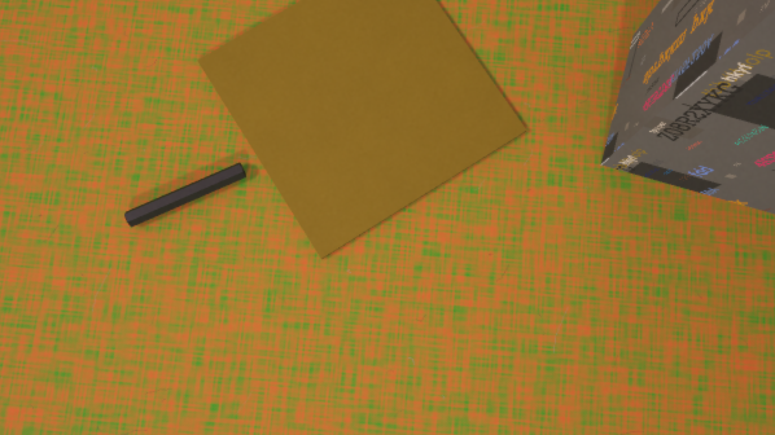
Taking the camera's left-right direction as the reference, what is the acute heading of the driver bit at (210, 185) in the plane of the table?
~25 deg.
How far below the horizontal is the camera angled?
~79 deg.
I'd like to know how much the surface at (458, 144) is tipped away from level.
~0 deg.
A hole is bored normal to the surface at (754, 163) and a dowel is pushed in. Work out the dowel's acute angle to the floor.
~0 deg.
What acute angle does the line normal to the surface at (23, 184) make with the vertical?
~0 deg.
